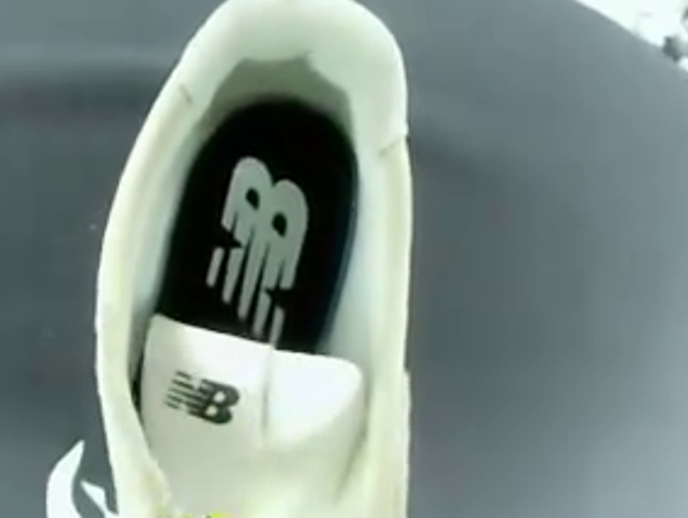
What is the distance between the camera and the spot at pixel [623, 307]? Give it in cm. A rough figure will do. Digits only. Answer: 26
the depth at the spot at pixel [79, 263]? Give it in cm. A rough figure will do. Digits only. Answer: 18
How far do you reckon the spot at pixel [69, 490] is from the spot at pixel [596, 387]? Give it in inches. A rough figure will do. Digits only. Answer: 11
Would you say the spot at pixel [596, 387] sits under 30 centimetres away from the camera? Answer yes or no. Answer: yes
